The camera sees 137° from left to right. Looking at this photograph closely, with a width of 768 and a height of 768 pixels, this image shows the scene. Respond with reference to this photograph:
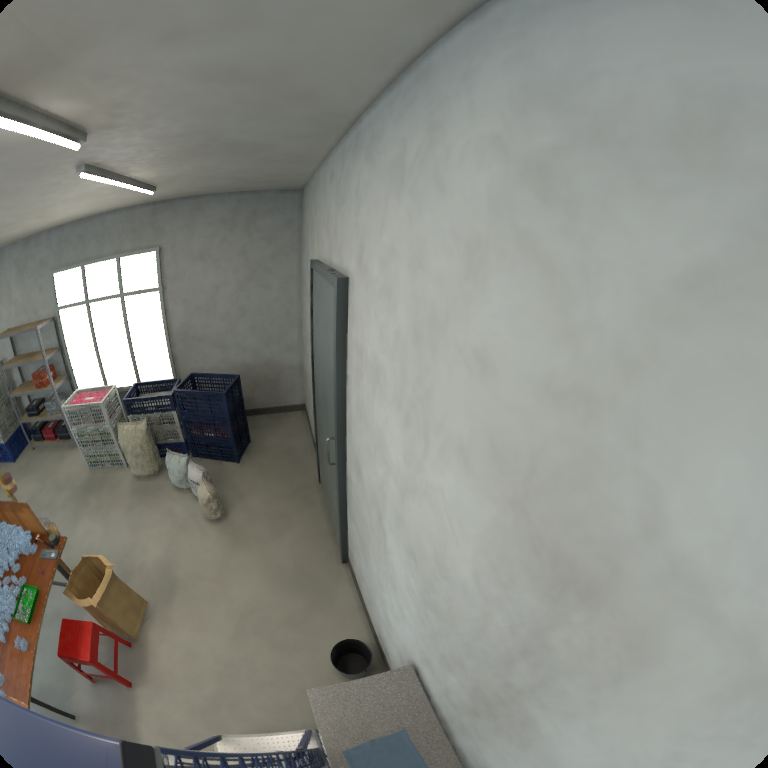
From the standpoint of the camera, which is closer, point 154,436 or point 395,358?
point 395,358

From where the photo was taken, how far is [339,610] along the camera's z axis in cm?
187.0

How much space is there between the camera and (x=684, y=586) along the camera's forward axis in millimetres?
176

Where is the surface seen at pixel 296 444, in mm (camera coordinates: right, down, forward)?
(-1011, 699, 3585)

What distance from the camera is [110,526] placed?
205.7cm

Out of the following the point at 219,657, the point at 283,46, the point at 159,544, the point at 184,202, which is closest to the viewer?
the point at 283,46

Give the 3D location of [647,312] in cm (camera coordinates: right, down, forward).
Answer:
(25.9, -7.0, 23.6)

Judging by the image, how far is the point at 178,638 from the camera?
140.0 cm

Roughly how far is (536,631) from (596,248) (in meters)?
0.577

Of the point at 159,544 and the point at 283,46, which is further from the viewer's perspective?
the point at 159,544

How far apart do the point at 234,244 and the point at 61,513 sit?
11.635 ft

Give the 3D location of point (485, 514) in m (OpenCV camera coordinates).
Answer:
(0.187, 0.240, 0.540)

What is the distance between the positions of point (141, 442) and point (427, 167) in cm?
341.6

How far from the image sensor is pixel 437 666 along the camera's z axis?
0.772 meters

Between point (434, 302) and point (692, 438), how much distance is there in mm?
542

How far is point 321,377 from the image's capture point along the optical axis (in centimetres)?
212.7

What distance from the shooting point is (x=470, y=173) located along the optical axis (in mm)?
467

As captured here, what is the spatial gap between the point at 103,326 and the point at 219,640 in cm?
358.6

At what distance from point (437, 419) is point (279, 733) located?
6.286 ft

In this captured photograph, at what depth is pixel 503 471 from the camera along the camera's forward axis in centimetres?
48.8

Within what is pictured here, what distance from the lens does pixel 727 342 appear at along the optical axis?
15.7 centimetres

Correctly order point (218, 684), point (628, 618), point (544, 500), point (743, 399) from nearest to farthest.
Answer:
point (743, 399)
point (628, 618)
point (544, 500)
point (218, 684)

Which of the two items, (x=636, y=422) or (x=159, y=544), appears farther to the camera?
(x=159, y=544)
